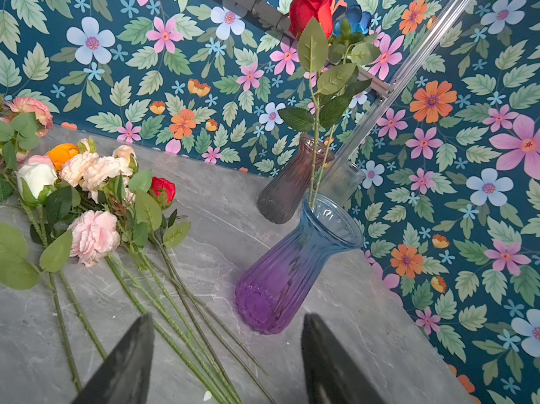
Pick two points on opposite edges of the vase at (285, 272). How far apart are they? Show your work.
Real size ≈ 23.2 cm
Edge pixels: (243, 319), (343, 211)
Size in pixels = sqrt((343 - 243)^2 + (319 - 211)^2) = 147 px
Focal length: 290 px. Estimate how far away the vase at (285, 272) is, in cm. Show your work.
Depth = focal length * real size / size in pixels = 290 * 23.2 / 147 = 45.8 cm
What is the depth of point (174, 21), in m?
0.622
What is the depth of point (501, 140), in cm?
70.2
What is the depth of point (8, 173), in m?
0.444
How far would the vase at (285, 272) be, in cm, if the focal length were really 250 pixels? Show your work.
Depth = focal length * real size / size in pixels = 250 * 23.2 / 147 = 39.5 cm
